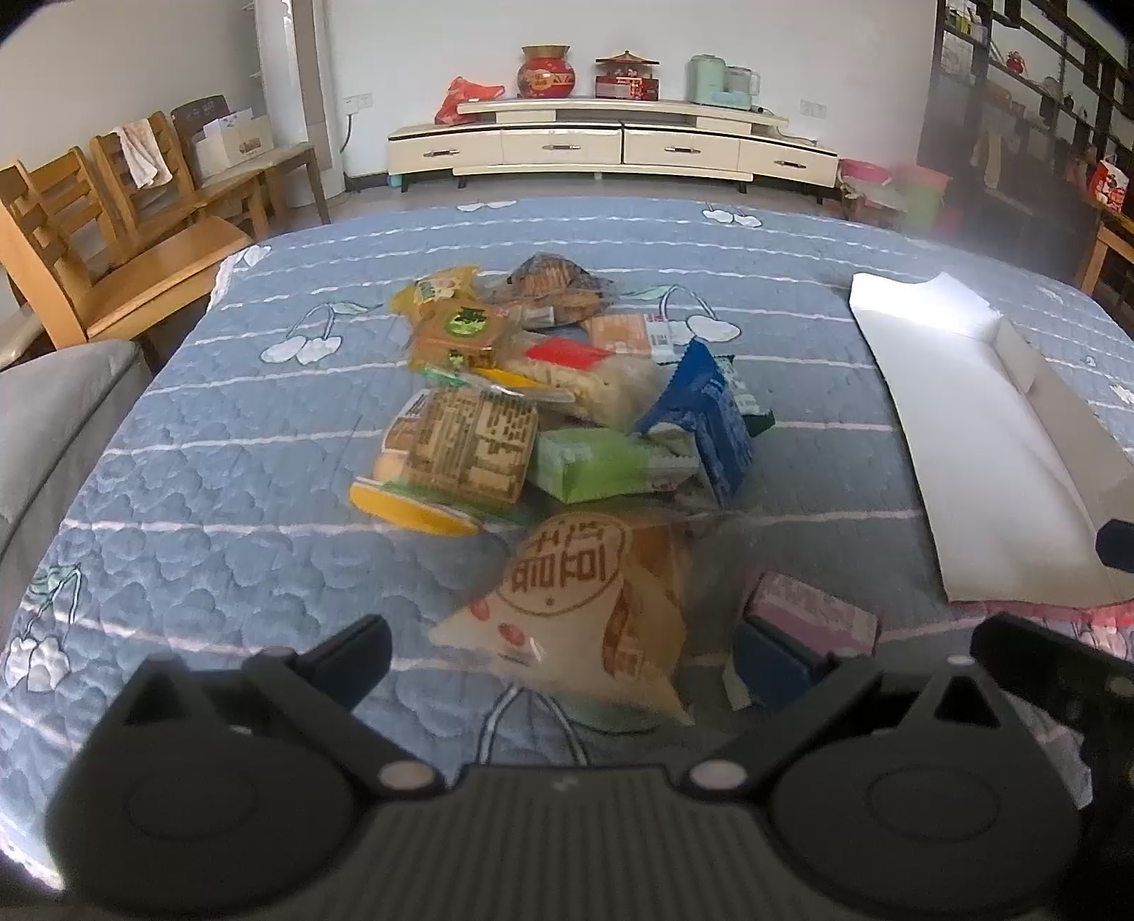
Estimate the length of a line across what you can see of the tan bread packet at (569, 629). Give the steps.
Real size ≈ 5.7 cm
Endpoints: (556, 695), (593, 511)
Size in the image = √((593 - 556)² + (695 - 511)²) = 188 px
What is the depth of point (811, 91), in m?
1.837
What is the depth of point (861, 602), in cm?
18.3
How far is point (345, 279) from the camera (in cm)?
38.2
